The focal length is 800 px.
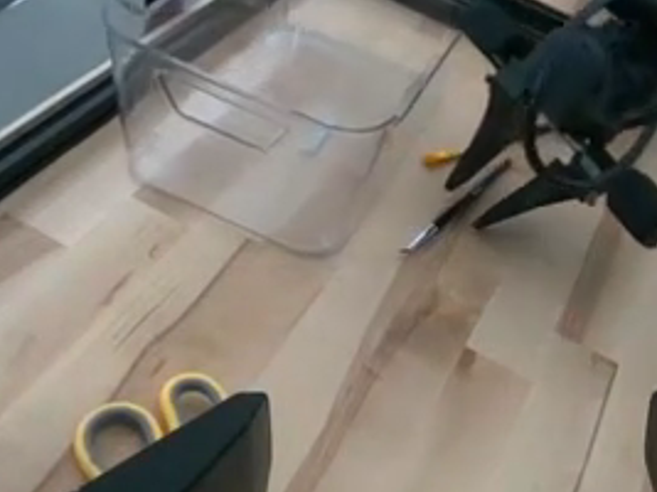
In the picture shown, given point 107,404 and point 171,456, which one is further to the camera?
point 107,404

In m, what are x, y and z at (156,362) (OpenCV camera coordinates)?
(-0.088, 0.061, 0.416)

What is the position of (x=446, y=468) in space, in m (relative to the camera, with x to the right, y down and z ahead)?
(0.061, 0.114, 0.400)

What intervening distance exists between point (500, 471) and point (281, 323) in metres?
0.144

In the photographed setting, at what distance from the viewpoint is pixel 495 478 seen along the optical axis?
1.313 ft

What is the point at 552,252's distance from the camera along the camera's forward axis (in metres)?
0.528

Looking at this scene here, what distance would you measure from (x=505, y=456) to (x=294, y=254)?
0.565ft

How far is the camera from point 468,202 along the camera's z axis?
0.543 meters

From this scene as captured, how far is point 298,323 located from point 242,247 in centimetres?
6.3

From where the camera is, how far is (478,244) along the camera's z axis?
0.519 m

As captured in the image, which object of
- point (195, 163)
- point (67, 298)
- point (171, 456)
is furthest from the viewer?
point (195, 163)

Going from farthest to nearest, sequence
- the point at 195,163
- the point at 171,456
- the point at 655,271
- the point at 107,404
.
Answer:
the point at 655,271, the point at 195,163, the point at 107,404, the point at 171,456

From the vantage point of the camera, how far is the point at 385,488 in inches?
15.25

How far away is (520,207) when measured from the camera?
19.97 inches

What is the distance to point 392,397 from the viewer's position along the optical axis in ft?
1.396

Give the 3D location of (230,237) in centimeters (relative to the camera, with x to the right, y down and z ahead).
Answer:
(-5.8, -0.5, 48.6)

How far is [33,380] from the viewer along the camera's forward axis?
1.303ft

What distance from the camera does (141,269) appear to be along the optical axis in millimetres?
458

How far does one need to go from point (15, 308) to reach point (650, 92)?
1.202 ft

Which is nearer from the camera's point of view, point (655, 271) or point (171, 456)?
point (171, 456)

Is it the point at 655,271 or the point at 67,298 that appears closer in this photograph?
the point at 67,298

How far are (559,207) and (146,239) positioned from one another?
285 mm

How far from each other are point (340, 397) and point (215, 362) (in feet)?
0.224
